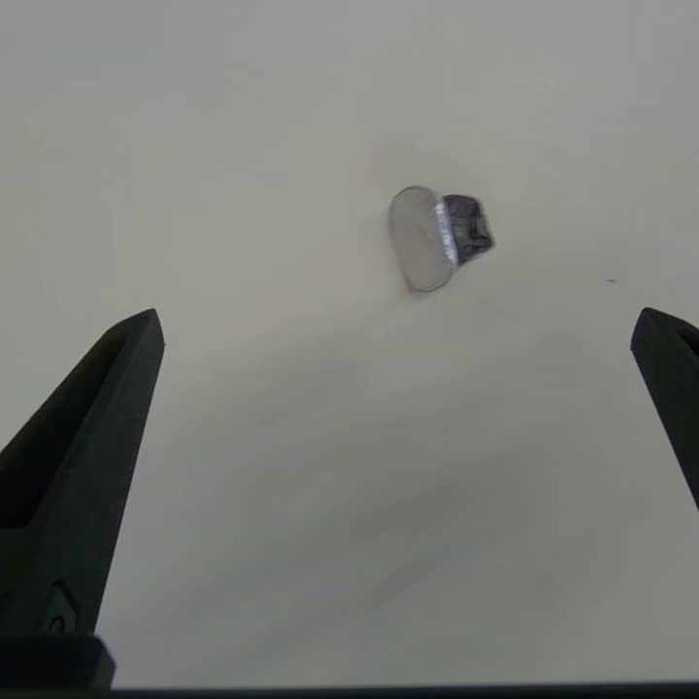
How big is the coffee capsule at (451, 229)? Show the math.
True size ≈ 3.4 cm
Endpoints: (393, 248), (485, 218)
Size in pixels = √((485 − 393)² + (248 − 218)²) = 97 px
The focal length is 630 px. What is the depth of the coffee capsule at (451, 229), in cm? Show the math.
Distance = focal length × true size / size in pixels = 630 × 3.4 / 97 = 22.1 cm
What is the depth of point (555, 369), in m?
0.235
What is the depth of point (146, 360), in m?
0.111
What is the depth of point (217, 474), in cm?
23.4
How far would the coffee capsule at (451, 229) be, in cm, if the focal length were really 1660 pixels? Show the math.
Distance = focal length × true size / size in pixels = 1660 × 3.4 / 97 = 58.2 cm
